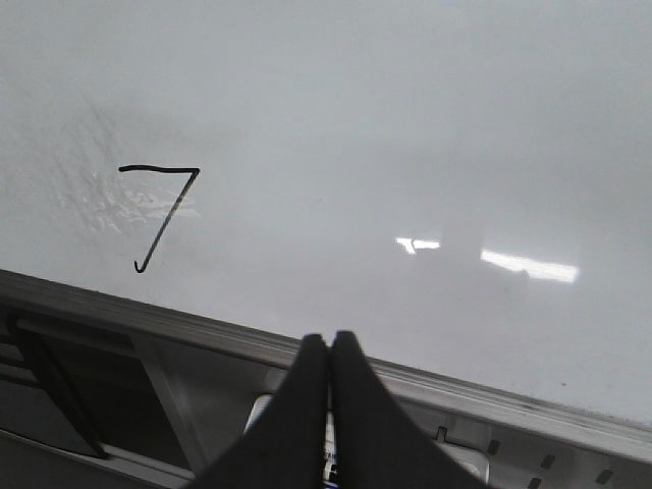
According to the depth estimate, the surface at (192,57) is 31.9 centimeters from the camera.
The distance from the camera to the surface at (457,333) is 28.7 centimeters.
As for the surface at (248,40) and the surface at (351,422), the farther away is the surface at (248,40).
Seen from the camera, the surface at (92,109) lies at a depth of 34.0 centimeters.
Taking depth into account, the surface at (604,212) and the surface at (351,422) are 24.0 centimeters apart.
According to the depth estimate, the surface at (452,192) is 28.4 centimeters from the camera.
